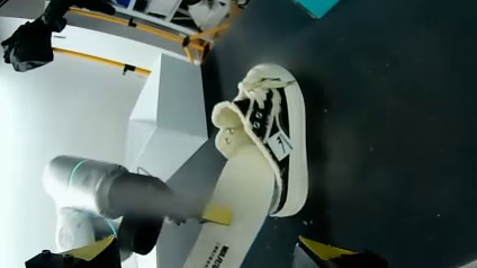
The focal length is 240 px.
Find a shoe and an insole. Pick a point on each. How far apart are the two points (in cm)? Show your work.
Shoe: at (266, 116), depth ≈ 32.2 cm
Insole: at (245, 185), depth ≈ 32.0 cm
Offset across the image ≈ 9.9 cm
Depth offset = 32.2 - 32.0 = 0.2 cm
Straight-line distance = √(offset across the image² + depth offset²) = √(9.9² + 0.2²) = 9.9 cm
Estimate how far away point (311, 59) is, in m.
0.34
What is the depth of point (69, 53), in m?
1.34
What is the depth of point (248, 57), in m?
0.51
